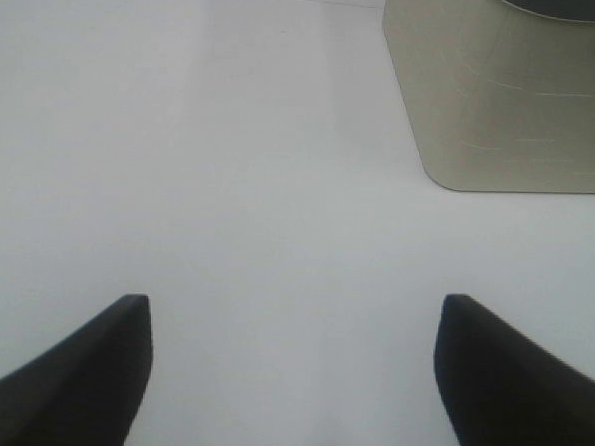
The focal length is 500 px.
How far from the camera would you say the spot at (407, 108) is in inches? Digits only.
20.5
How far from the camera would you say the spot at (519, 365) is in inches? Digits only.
3.4
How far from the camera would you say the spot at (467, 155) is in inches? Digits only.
16.6
